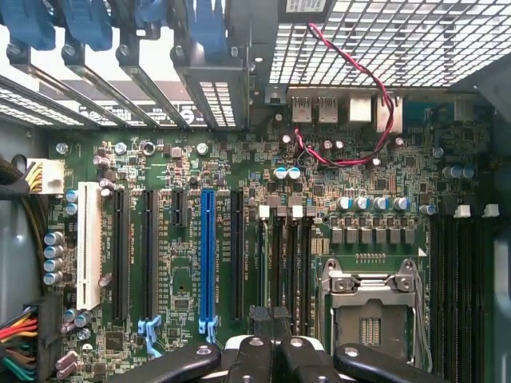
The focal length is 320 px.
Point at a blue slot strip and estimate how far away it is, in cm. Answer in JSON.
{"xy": [208, 321], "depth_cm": 21.5}
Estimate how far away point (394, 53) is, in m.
0.149
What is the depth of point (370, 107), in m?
0.206
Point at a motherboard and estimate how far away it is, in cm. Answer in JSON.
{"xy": [201, 227], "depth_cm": 21.8}
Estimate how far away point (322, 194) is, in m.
0.228
